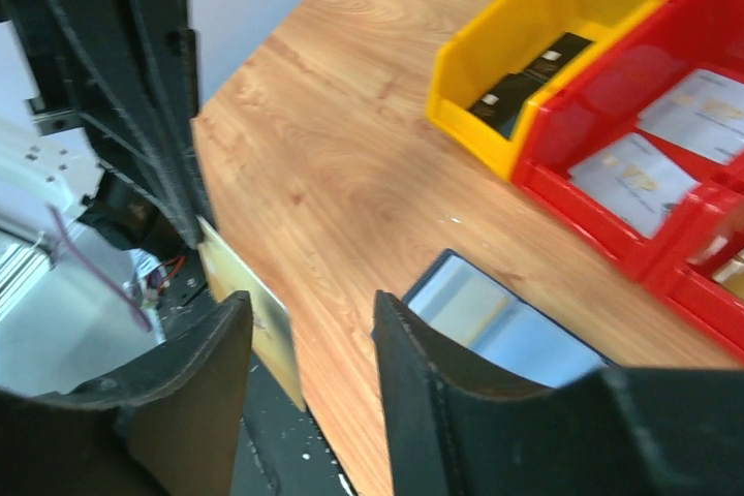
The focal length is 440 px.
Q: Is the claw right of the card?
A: No
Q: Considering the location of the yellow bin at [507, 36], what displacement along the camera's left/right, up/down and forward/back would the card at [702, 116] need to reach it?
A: 10.7 centimetres left / 9.4 centimetres up / 7.7 centimetres forward
